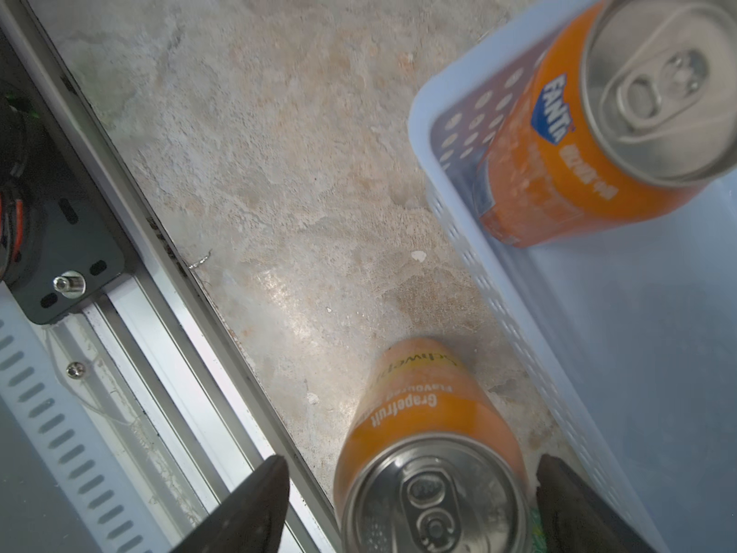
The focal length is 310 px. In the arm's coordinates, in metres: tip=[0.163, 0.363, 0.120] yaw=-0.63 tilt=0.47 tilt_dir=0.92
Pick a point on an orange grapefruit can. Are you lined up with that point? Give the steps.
Orange grapefruit can: at (430, 479)
Going straight down, the gripper lands at: (413, 470)
Offset right in the picture ≈ 0.005 m
Offset up in the picture ≈ 0.001 m
Picture right, in the arm's axes = (cos(yaw), sin(yaw)) = (cos(-0.63), sin(-0.63)) = (0.808, -0.589)
Picture up, in the arm's axes = (-sin(yaw), cos(yaw)) = (0.589, 0.808)
Move = offset right * picture right + offset up * picture up = 0.005 * (0.808, -0.589) + 0.001 * (0.589, 0.808) = (0.005, -0.002) m
New position = tip + move = (0.163, 0.363) + (0.005, -0.002) = (0.168, 0.361) m
Length of the move = sqrt(0.005^2 + (-0.002)^2) = 0.005 m
Lined up (within 0.02 m)? 0.005 < 0.02, so yes
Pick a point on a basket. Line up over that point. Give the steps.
Basket: at (685, 327)
Going straight down, the gripper lands at: (413, 470)
Offset right in the picture ≈ 0.175 m
Offset up in the picture ≈ 0.033 m
Picture right, in the arm's axes = (cos(yaw), sin(yaw)) = (cos(-0.63), sin(-0.63)) = (0.808, -0.589)
Picture up, in the arm's axes = (-sin(yaw), cos(yaw)) = (0.589, 0.808)
Move = offset right * picture right + offset up * picture up = 0.175 * (0.808, -0.589) + 0.033 * (0.589, 0.808) = (0.161, -0.076) m
New position = tip + move = (0.163, 0.363) + (0.161, -0.076) = (0.324, 0.287) m
Length of the move = sqrt(0.161^2 + (-0.076)^2) = 0.178 m
Already lined up (within 0.02 m)? 0.178 >= 0.02, so no
